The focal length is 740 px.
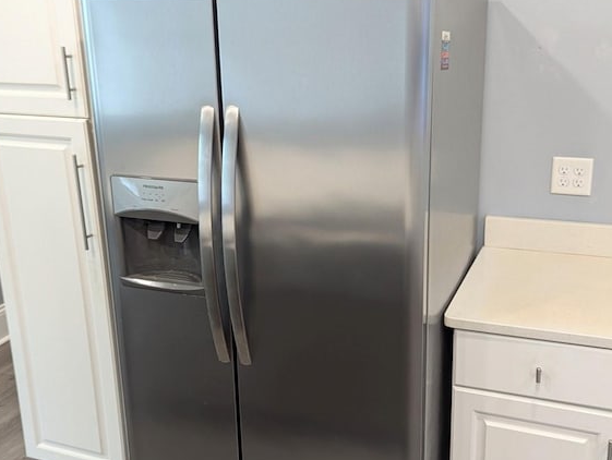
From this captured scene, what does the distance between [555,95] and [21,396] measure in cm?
192

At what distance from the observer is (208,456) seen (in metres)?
1.99

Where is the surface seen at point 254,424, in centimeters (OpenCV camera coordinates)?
(-13, 50, 189)

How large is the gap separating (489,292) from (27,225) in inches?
52.8

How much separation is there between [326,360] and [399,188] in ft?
1.52

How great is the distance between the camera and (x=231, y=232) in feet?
5.60

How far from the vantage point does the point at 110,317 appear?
219 cm

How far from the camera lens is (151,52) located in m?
1.71

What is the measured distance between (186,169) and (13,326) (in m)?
0.97

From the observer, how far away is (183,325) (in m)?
1.89

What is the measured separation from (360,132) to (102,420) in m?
1.34

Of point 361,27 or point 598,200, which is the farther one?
point 598,200

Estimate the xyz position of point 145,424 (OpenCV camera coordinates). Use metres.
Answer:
(-0.44, 0.54, 2.05)

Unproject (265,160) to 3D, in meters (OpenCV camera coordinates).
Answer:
(-0.09, -0.16, 1.66)

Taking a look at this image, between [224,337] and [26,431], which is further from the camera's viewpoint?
[26,431]

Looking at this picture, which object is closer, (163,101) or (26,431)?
(163,101)

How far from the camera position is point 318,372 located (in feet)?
5.79

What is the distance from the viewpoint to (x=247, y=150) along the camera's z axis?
1671 mm

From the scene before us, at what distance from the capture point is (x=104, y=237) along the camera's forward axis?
2107 millimetres

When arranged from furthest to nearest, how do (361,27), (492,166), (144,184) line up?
(492,166) → (144,184) → (361,27)

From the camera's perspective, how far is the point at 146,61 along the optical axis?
173 centimetres

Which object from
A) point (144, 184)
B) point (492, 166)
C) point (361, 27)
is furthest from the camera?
point (492, 166)

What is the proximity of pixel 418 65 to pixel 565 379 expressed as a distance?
2.66ft
